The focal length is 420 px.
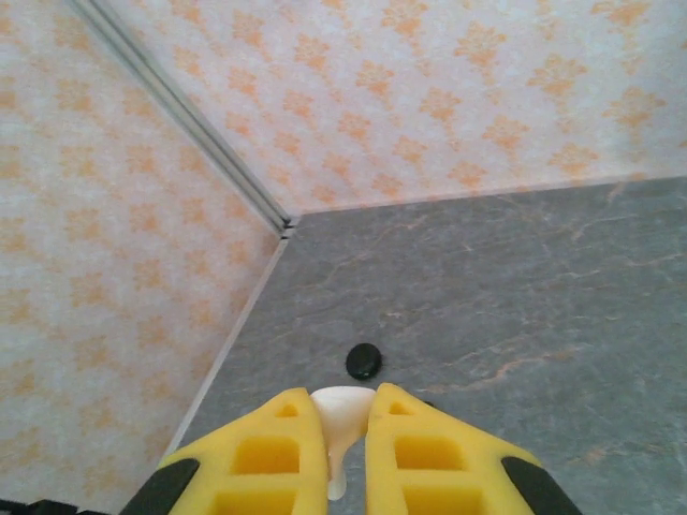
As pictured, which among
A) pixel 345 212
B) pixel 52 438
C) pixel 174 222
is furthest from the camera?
pixel 345 212

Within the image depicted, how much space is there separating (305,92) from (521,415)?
20.23 inches

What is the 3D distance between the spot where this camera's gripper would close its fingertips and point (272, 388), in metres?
0.554

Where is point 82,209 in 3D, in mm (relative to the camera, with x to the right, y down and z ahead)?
(-393, -66, 616)

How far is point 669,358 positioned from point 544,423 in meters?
0.129

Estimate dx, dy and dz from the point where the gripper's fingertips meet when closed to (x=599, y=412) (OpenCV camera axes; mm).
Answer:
(236, 114, 296)

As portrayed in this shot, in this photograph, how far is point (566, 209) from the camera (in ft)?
1.806

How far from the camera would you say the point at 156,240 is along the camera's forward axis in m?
0.707

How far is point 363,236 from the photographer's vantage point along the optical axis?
724mm

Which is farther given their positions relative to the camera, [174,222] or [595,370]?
[174,222]

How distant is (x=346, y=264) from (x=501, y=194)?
267 millimetres

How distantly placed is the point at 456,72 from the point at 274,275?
465 mm

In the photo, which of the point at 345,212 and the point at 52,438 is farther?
the point at 345,212

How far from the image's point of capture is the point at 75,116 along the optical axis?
0.610 metres

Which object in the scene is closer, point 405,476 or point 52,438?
point 405,476

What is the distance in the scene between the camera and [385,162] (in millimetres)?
682

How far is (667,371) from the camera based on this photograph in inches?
15.06

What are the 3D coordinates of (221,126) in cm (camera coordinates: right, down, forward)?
(-22.9, -23.2, 75.9)

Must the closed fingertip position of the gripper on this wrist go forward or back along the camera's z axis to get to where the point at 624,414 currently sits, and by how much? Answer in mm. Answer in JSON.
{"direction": "forward", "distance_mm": 285}

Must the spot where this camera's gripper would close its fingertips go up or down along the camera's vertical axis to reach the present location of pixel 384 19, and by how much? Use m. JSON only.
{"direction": "up", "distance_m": 0.315}

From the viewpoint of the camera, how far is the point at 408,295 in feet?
1.943

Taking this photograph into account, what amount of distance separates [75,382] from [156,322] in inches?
5.62

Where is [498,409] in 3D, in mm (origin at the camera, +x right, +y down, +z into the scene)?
(158, 162, 436)

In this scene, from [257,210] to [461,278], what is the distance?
0.483 meters

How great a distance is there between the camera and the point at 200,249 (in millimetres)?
774

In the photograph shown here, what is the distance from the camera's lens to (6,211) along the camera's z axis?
544mm

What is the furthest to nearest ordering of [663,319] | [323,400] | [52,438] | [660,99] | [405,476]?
1. [52,438]
2. [660,99]
3. [663,319]
4. [323,400]
5. [405,476]
